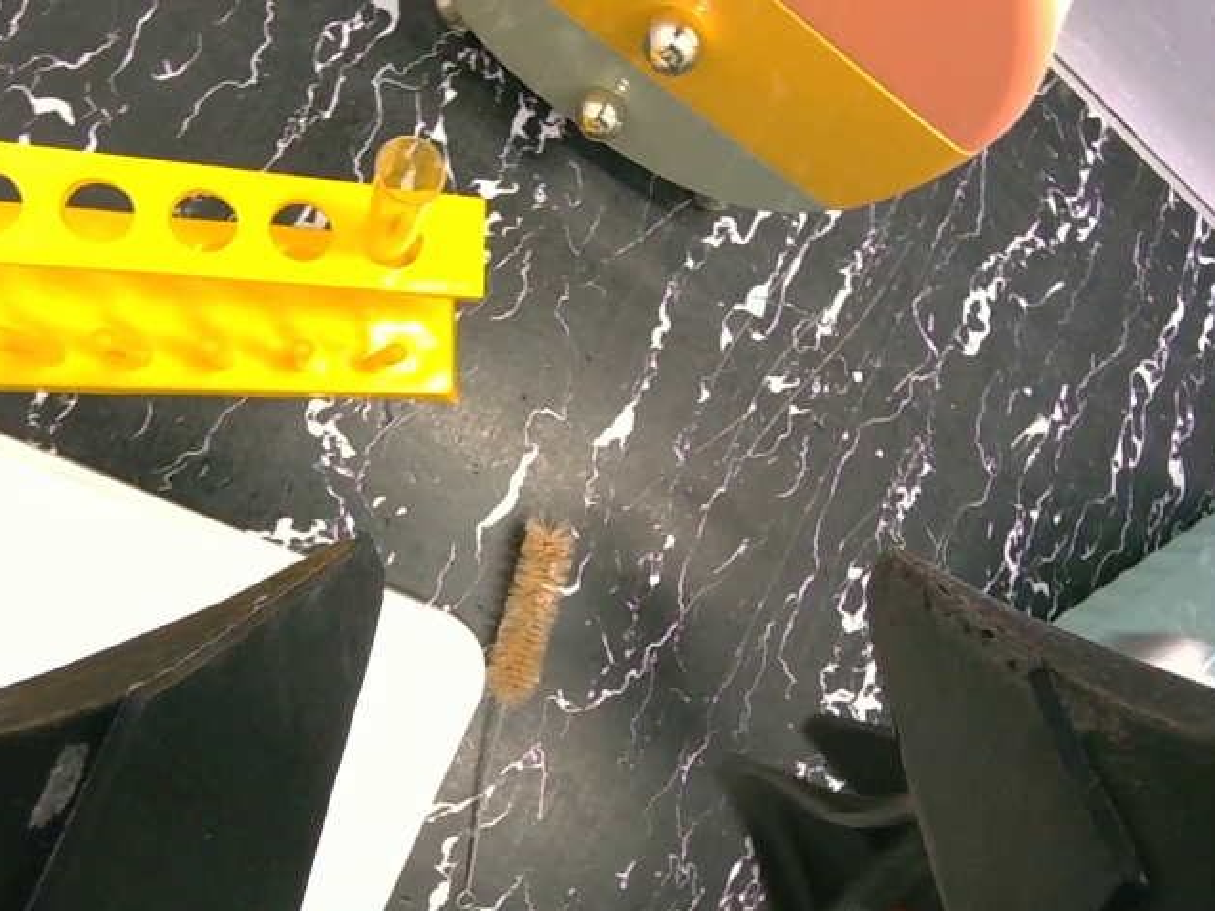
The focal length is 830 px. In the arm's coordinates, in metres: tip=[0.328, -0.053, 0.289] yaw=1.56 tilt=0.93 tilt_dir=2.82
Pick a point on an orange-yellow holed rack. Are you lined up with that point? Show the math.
Orange-yellow holed rack: pixel (29, 253)
Where the gripper would land if lowered straight down: (412, 496)
Error right in the image ≈ -0.135 m
Error up in the image ≈ 0.087 m
Image right, in the arm's axes = (cos(yaw), sin(yaw)) = (cos(1.56), sin(1.56)) = (0.011, 1.000)
Image up, in the arm's axes = (-sin(yaw), cos(yaw)) = (-1.000, 0.011)
Move = error right · image right + error up · image up = -0.135 · (0.011, 1.000) + 0.087 · (-1.000, 0.011) = (-0.088, -0.134) m
Target = tip + move = (0.328, -0.053) + (-0.088, -0.134) = (0.240, -0.187) m
Distance to move = √((-0.088)² + (-0.134)²) = 0.160 m
Lined up (within 0.02 m)? 0.160 ≥ 0.02, so no
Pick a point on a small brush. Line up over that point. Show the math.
Small brush: pixel (547, 539)
Where the gripper would land if lowered straight down: (412, 496)
Error right in the image ≈ 0.061 m
Error up in the image ≈ -0.021 m
Image right, in the arm's axes = (cos(yaw), sin(yaw)) = (cos(1.56), sin(1.56)) = (0.011, 1.000)
Image up, in the arm's axes = (-sin(yaw), cos(yaw)) = (-1.000, 0.011)
Move = error right · image right + error up · image up = 0.061 · (0.011, 1.000) + (-0.021) · (-1.000, 0.011) = (0.022, 0.061) m
Target = tip + move = (0.328, -0.053) + (0.022, 0.061) = (0.350, 0.008) m
Distance to move = √(0.022² + 0.061²) = 0.065 m
Lined up to begin with (within 0.02 m)? 0.065 ≥ 0.02, so no
